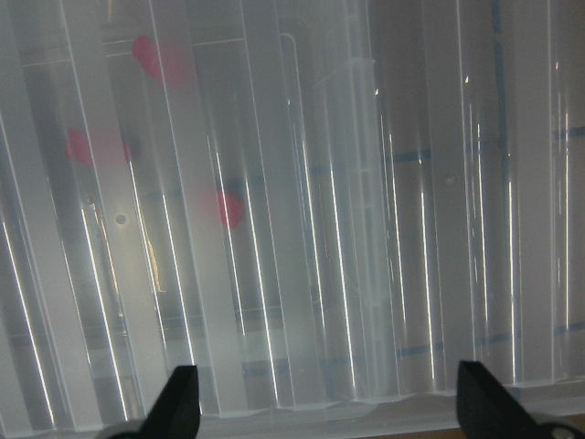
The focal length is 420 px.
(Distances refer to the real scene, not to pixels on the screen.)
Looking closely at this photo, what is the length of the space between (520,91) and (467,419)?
44.2 centimetres

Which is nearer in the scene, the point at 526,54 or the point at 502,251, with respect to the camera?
the point at 526,54

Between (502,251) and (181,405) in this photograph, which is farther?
(502,251)

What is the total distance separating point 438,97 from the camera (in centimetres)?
47.5

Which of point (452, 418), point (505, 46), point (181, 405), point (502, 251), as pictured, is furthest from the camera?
point (452, 418)

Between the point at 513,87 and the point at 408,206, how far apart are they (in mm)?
176

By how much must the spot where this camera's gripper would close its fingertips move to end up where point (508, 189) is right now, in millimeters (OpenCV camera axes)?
(236, -92, 335)

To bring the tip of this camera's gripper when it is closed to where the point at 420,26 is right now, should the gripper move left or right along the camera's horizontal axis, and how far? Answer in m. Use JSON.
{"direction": "right", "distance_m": 0.123}

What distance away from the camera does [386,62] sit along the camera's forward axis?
46.8 cm

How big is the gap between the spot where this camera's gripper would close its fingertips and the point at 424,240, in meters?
0.374

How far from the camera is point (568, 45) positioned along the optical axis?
46.6cm

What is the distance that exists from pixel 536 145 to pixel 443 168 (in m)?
0.109

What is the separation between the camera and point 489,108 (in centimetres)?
47.8

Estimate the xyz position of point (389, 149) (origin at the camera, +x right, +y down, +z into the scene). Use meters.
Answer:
(0.106, -0.077, 0.486)

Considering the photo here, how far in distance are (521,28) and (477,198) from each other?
0.630 ft

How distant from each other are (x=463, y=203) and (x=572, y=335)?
226 mm

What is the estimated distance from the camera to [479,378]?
13.1cm

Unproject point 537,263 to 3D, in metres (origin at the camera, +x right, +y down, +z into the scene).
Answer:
(0.290, 0.057, 0.512)

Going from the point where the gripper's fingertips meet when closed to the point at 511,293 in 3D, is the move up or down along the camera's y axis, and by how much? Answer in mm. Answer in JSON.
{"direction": "down", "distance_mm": 34}

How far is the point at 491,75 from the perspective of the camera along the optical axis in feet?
1.547

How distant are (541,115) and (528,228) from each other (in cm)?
13.1

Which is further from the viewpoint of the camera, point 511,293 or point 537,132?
point 511,293

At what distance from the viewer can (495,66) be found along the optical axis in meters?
0.470

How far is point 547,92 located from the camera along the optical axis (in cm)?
47.5

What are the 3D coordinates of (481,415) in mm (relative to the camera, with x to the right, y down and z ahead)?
(55, 60, 127)

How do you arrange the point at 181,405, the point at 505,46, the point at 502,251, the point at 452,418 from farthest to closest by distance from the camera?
the point at 452,418
the point at 502,251
the point at 505,46
the point at 181,405

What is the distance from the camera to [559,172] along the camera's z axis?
0.492 m
